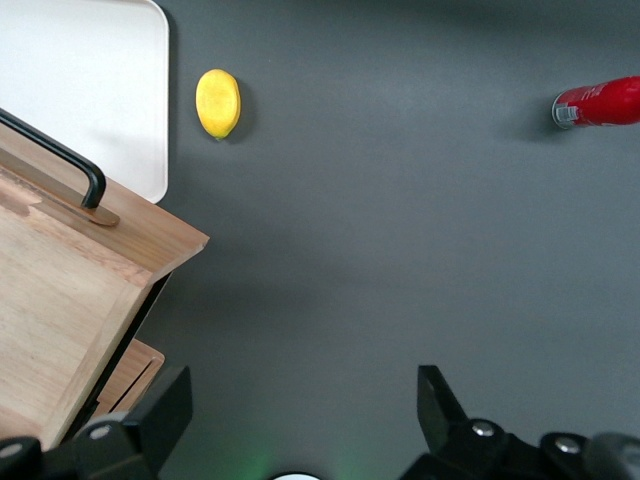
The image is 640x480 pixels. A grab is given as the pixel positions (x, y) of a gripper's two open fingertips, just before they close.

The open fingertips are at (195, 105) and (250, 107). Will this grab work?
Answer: Yes

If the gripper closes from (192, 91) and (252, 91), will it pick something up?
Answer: Yes

